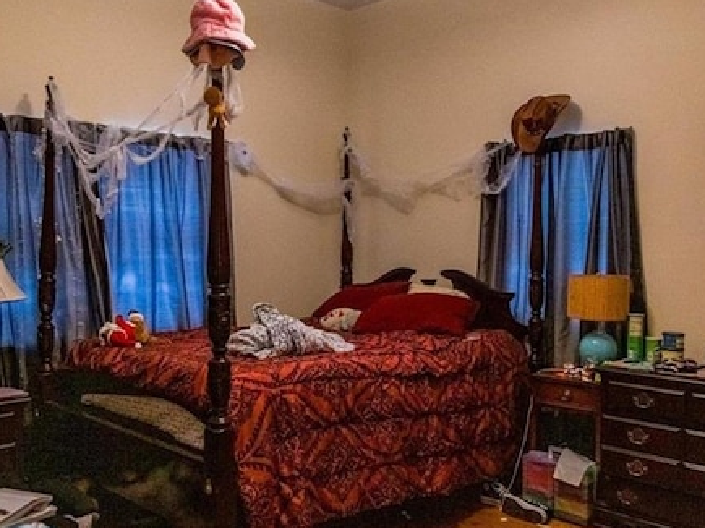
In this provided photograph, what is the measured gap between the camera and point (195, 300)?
4.26 meters

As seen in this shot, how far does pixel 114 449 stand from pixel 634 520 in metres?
2.32

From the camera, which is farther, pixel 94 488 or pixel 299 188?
pixel 299 188

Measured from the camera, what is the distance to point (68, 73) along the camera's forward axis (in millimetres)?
3822

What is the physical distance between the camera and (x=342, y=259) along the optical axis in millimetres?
5187

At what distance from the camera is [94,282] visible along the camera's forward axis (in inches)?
150

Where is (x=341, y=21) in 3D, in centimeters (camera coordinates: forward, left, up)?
(530, 8, 179)

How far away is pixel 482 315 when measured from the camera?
13.8 feet

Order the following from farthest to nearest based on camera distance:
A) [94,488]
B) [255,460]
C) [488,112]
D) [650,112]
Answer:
1. [488,112]
2. [650,112]
3. [94,488]
4. [255,460]

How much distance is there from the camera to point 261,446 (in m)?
2.59

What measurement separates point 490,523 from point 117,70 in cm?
311

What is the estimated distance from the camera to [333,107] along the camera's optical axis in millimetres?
5237

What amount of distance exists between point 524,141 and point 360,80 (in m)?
1.70

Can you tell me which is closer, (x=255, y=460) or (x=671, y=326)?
(x=255, y=460)

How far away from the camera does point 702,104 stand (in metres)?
3.56

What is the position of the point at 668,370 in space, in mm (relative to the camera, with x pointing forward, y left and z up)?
(3251, -1422, -478)

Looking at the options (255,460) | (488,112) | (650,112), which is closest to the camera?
(255,460)

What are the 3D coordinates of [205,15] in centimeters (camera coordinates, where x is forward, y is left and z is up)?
(256, 53, 89)

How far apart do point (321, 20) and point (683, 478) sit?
3.73 m

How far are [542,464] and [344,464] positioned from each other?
1206mm

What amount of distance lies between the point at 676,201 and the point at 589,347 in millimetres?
864

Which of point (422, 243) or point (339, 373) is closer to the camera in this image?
point (339, 373)

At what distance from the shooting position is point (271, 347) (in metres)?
3.07
